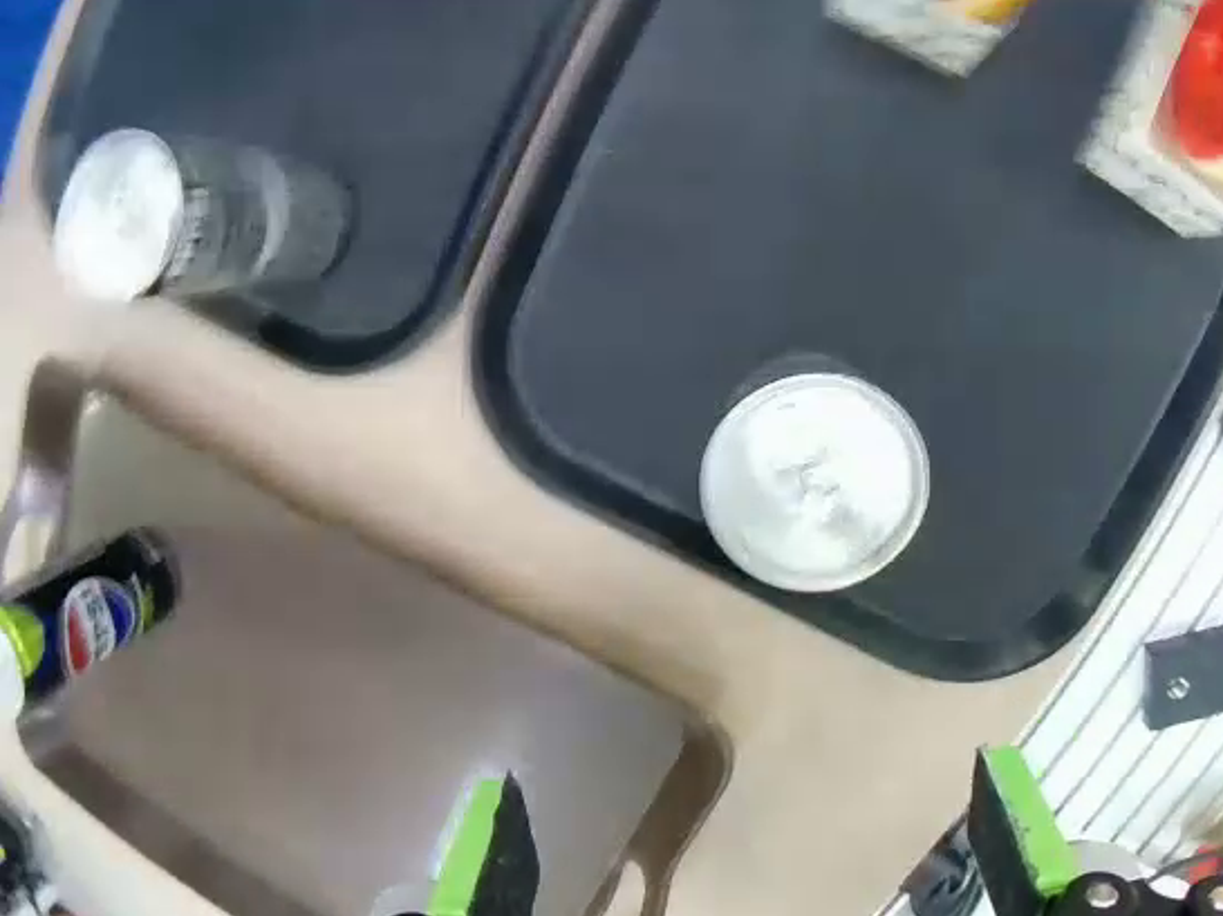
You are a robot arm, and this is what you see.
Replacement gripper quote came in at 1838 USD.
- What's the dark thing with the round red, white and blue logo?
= A Pepsi can.
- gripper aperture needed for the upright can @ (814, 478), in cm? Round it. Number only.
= 5
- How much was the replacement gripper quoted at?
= The replacement gripper was quoted at 1838 USD.
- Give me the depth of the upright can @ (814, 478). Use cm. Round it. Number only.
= 18
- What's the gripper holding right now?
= Nothing, it's empty.
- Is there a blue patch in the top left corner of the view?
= Yes, there's a bright blue patch in the top left corner.
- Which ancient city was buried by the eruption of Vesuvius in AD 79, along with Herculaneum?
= Pompeii was buried by that eruption.
